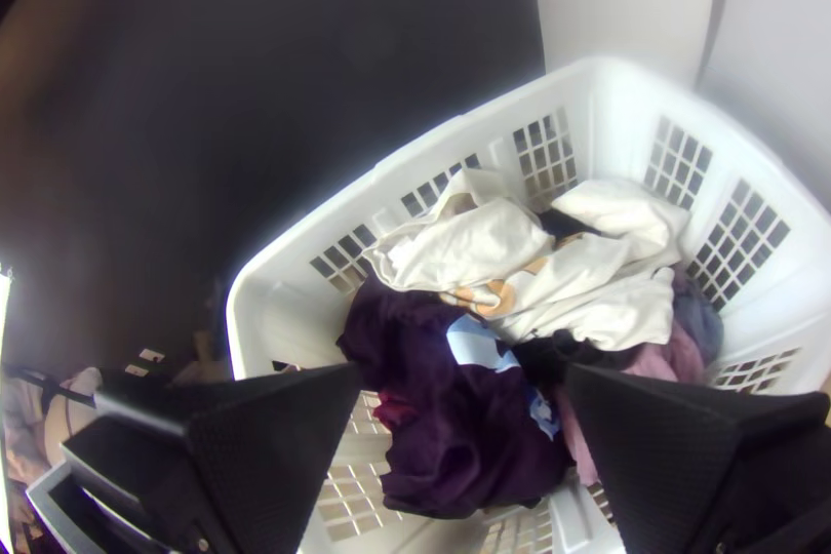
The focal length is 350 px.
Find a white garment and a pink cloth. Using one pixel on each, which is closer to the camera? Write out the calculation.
White garment: at (477, 237), depth ≈ 38.3 cm
Pink cloth: at (669, 362), depth ≈ 32.7 cm
Depths: 32.7 < 38.3
Answer: pink cloth
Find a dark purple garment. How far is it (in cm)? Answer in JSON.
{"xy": [474, 459], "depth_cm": 27.4}
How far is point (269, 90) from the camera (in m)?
0.649
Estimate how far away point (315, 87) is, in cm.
71.5
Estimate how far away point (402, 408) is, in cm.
37.9
